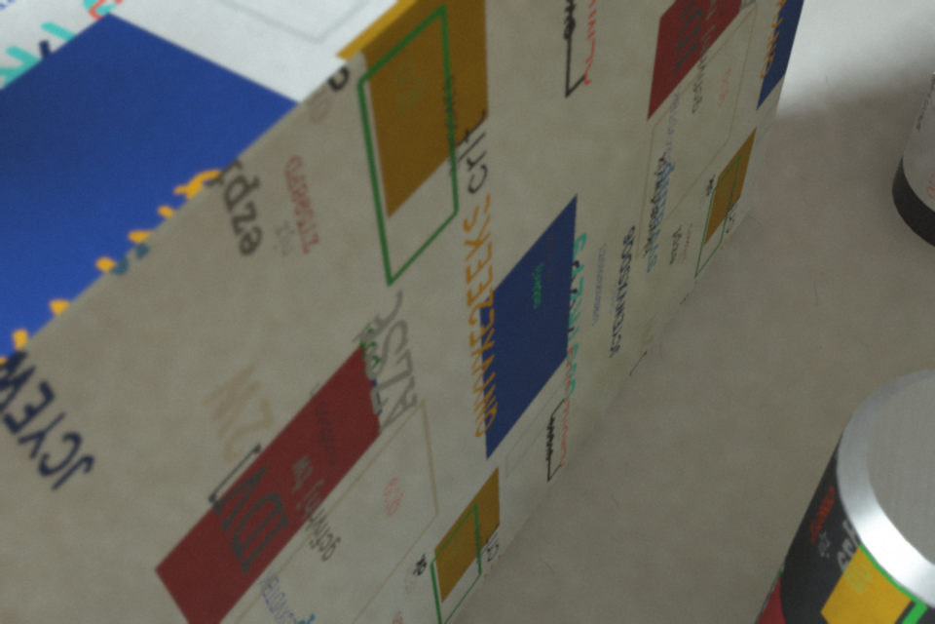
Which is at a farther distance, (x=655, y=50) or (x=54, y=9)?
(x=655, y=50)

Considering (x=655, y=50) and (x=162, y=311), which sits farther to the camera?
(x=655, y=50)

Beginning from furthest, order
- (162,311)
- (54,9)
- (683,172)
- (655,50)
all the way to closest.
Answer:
(683,172)
(655,50)
(54,9)
(162,311)

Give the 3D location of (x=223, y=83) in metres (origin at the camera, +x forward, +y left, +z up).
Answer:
(0.142, 0.033, 0.030)

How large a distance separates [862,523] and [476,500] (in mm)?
115

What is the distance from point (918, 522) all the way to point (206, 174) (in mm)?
132

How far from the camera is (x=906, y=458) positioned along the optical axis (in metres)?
0.190

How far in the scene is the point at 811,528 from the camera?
210 mm

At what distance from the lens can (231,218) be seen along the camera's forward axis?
136 mm

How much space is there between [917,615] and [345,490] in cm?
10.5

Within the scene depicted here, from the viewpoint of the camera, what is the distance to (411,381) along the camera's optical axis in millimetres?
208

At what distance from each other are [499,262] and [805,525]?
8.2 cm

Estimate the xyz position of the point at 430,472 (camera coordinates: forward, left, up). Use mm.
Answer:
(240, 8, -36)

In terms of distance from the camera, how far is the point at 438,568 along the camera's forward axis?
277 mm

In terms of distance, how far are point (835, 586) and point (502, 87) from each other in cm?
11.2

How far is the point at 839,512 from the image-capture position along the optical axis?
0.633ft

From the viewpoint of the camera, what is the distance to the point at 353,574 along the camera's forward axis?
8.97 inches

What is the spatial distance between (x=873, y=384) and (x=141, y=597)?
273mm

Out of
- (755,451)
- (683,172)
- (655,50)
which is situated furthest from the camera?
(755,451)

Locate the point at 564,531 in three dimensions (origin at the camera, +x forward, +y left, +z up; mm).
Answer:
(330, -30, -68)

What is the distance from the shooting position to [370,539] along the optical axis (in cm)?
22.7

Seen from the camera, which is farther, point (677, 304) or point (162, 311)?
point (677, 304)

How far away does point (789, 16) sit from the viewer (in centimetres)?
32.8
